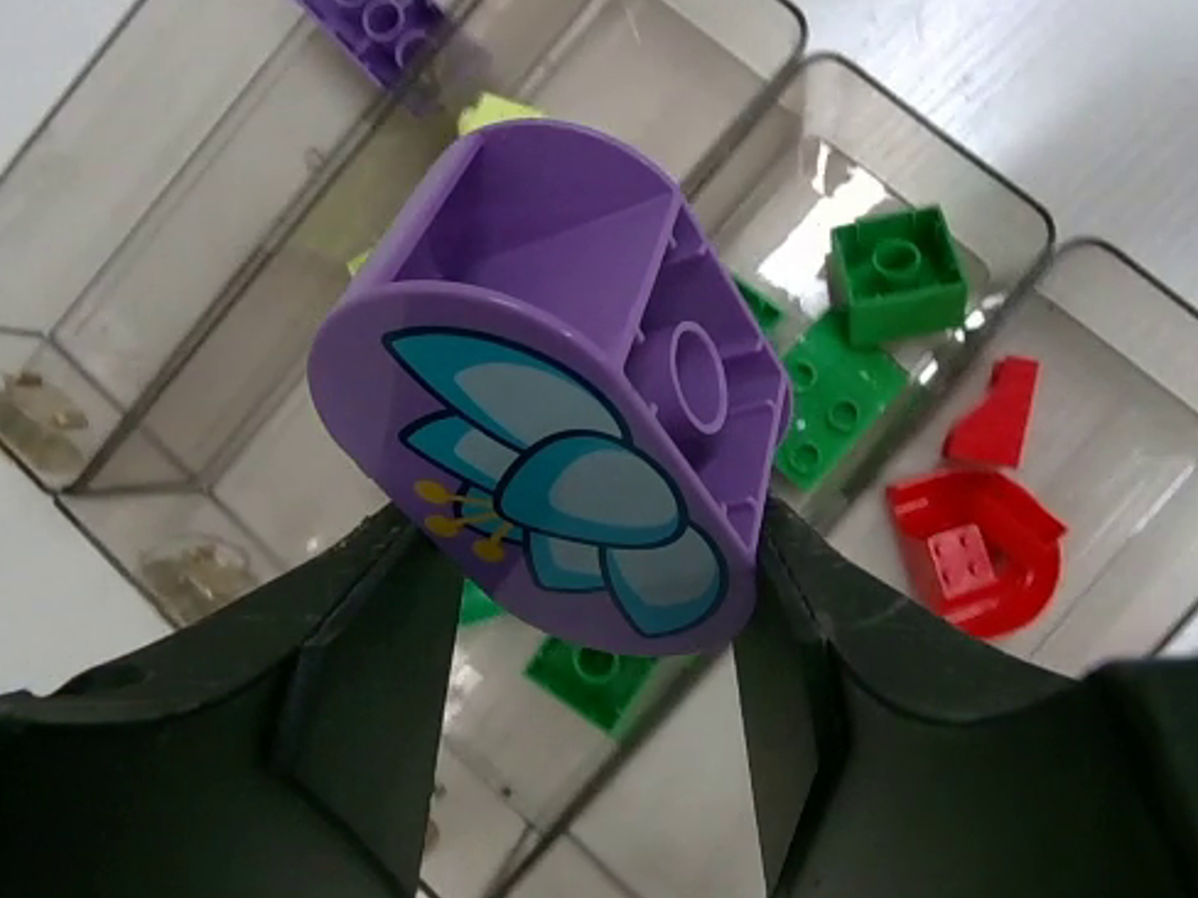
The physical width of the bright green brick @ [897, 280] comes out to 3.4 cm.
